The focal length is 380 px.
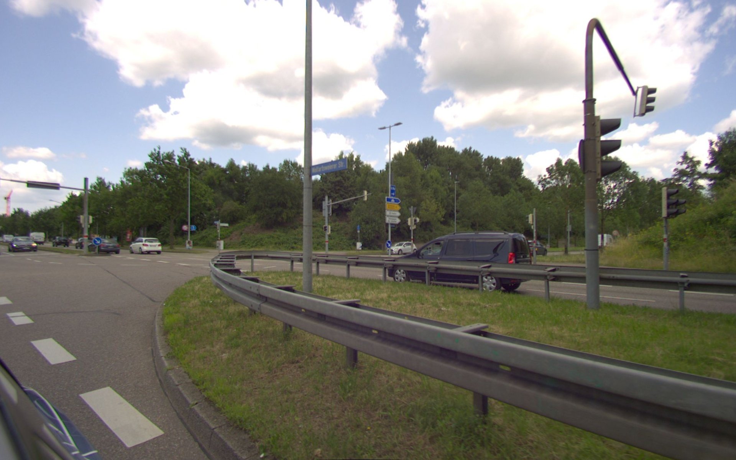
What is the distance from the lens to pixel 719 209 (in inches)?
793

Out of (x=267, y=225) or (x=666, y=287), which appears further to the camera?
(x=267, y=225)

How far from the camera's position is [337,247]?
52.2 meters

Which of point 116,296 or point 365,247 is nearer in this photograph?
point 116,296

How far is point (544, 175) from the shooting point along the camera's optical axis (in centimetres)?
3278

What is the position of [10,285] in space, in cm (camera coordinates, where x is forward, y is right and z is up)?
(1244, -1145, -179)

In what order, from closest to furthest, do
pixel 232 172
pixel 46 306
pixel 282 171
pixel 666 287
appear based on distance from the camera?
pixel 666 287, pixel 46 306, pixel 232 172, pixel 282 171

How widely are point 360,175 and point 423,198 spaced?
12101 mm

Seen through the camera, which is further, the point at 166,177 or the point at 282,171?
the point at 282,171

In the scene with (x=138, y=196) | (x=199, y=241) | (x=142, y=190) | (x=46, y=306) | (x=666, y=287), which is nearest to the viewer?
(x=666, y=287)

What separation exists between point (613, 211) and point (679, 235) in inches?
890

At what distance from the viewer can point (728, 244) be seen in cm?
1801

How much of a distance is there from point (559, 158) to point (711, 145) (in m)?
20.4

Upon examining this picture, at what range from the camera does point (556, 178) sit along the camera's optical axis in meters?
31.7

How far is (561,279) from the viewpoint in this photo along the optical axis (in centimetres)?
739

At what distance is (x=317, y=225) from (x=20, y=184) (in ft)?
113

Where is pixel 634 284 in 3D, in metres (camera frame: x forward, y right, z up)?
(6.63, 4.72, -0.94)

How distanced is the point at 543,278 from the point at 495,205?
55583mm

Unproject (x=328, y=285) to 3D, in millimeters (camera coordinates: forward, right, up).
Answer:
(8894, -785, -1271)

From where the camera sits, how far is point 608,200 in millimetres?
37893

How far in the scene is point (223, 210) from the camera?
60132 mm

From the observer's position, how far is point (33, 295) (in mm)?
10203

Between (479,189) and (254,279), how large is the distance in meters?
55.1
